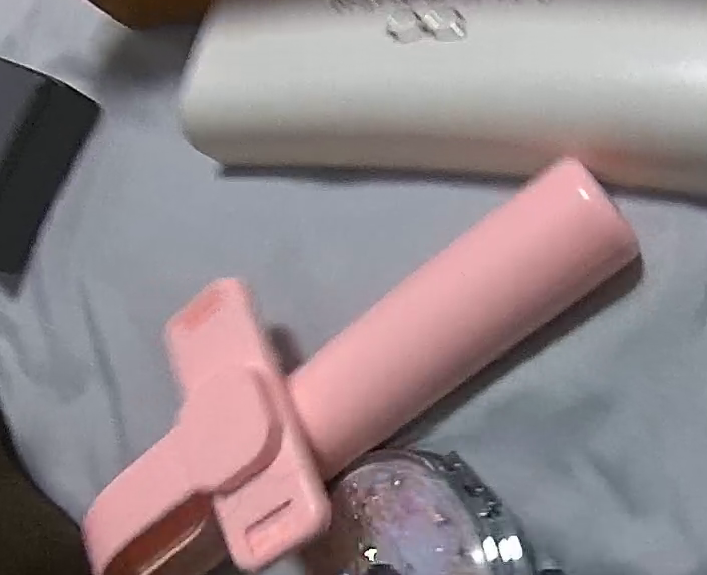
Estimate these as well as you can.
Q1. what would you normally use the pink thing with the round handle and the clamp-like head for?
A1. holding a phone to take selfies

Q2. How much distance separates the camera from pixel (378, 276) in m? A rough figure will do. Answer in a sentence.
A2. The depth of pixel (378, 276) is 0.19m.

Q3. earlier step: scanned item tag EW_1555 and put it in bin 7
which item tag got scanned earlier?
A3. EW_1555

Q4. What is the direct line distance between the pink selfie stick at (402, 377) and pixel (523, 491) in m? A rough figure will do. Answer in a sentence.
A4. The 3D distance between the pink selfie stick at (402, 377) and pixel (523, 491) comes to 0.04m.

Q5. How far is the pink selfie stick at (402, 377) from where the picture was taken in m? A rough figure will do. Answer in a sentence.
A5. From where the picture was taken, the pink selfie stick at (402, 377) is about 0.16m away.

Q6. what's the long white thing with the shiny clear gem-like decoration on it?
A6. it looks like a smooth white case with rounded edges.

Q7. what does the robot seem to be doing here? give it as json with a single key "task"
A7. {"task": "handling or sorting small items laid out on a grey cloth"}

